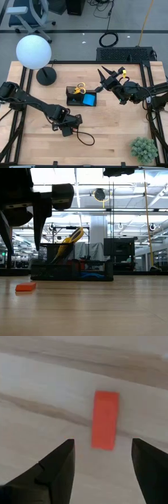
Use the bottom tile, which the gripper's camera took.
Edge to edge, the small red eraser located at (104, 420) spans 2 centimetres.
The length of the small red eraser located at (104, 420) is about 5 centimetres.
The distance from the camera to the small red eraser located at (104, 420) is 16 centimetres.
